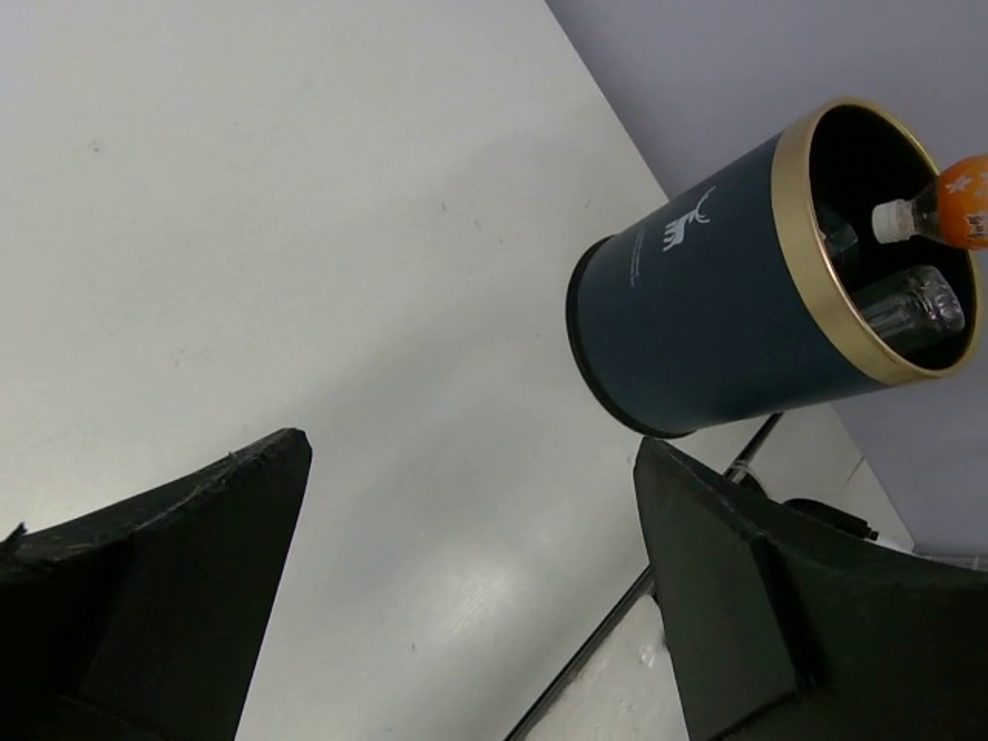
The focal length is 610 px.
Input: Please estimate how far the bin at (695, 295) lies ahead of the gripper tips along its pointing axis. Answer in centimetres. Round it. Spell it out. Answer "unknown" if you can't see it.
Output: twenty-seven centimetres
